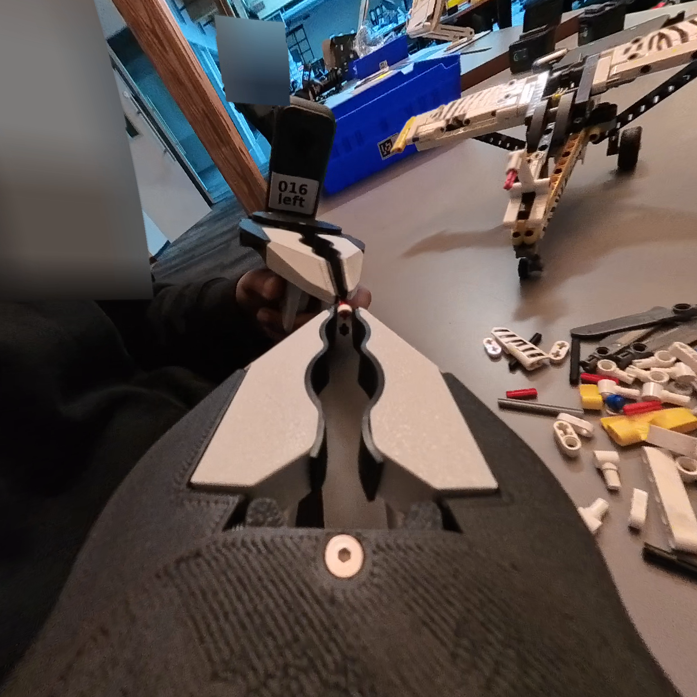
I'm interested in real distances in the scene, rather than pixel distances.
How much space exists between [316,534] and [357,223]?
17.57 inches

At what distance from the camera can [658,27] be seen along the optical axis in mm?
418

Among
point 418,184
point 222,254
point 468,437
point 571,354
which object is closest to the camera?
point 468,437

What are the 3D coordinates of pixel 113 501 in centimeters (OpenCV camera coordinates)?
(-4.5, 2.9, 6.2)

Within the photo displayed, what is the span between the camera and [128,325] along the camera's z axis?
0.32m

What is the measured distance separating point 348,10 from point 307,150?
6.62m

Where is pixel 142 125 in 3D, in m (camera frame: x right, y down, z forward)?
(-2.639, -2.874, 3.939)

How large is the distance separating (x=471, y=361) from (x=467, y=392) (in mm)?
134

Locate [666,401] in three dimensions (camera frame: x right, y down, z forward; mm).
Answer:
(150, 25, 150)

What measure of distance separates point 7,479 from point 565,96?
1.415 feet

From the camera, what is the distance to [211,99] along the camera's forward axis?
1579 mm

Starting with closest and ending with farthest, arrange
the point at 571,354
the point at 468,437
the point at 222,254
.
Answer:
the point at 468,437 → the point at 571,354 → the point at 222,254

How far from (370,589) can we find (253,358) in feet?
0.96

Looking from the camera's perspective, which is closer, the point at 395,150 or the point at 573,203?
the point at 573,203

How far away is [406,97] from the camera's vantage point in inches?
19.62

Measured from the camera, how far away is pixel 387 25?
4.19m

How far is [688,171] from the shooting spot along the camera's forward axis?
253 millimetres

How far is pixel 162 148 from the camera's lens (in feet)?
13.65

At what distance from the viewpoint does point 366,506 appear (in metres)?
0.18

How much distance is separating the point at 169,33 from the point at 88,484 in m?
2.05

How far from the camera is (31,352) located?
0.670ft

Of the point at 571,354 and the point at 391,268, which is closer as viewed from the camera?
the point at 571,354
